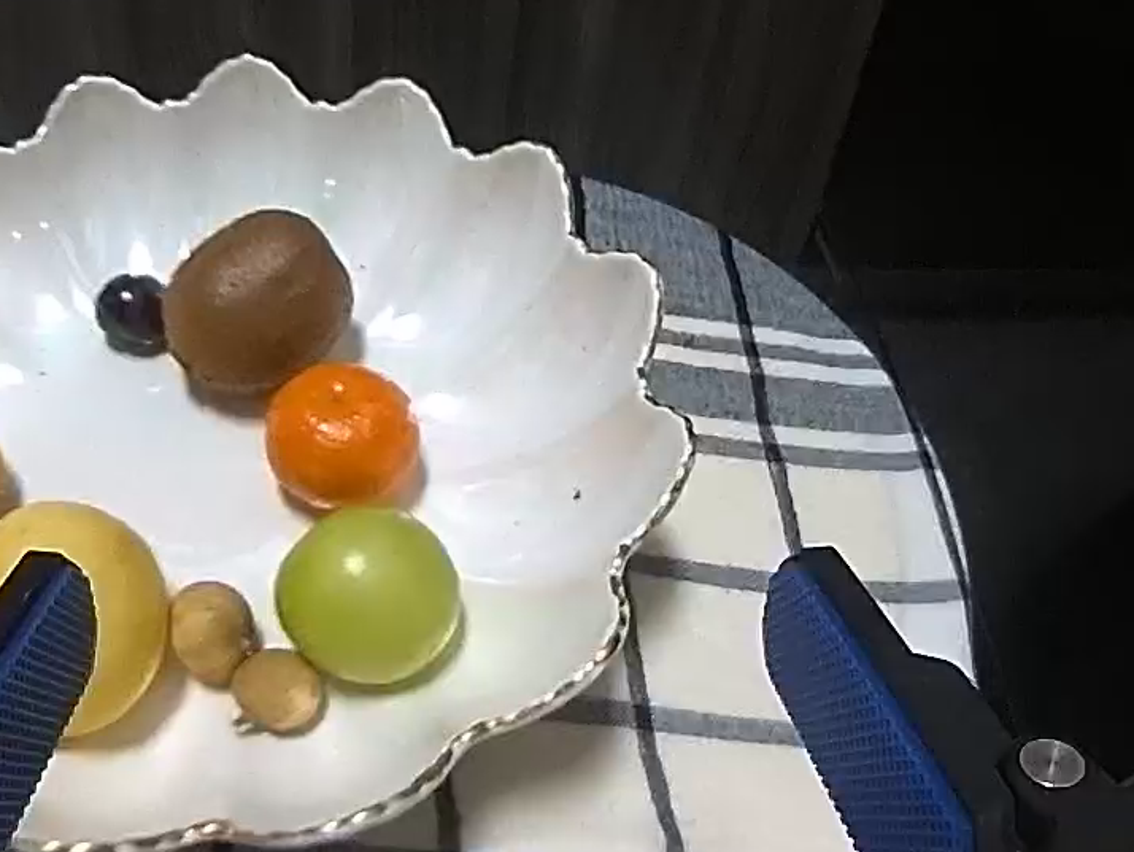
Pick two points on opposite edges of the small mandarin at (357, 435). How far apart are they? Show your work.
Actual span ~ 4.5 cm
Endpoints: (266, 435), (418, 435)
Apparent span = 418 - 266 = 152 px
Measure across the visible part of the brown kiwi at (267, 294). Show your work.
Actual span ~ 6.2 cm
Endpoints: (175, 354), (334, 252)
Apparent span = sqrt((334 - 175)**2 + (354 - 252)**2) = 189 px
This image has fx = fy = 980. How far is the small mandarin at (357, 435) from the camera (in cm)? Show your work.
Distance from the camera = focal length * actual span / apparent span = 980 * 4.5 / 152 = 29.0 cm
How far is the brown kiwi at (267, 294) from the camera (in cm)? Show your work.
Distance from the camera = focal length * actual span / apparent span = 980 * 6.2 / 189 = 32.1 cm
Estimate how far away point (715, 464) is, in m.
0.33
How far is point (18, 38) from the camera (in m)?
0.78
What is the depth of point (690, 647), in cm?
27.8
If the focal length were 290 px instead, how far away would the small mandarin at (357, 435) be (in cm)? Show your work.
Distance from the camera = focal length * actual span / apparent span = 290 * 4.5 / 152 = 8.6 cm
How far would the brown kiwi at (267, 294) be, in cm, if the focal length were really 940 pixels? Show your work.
Distance from the camera = focal length * actual span / apparent span = 940 * 6.2 / 189 = 30.8 cm
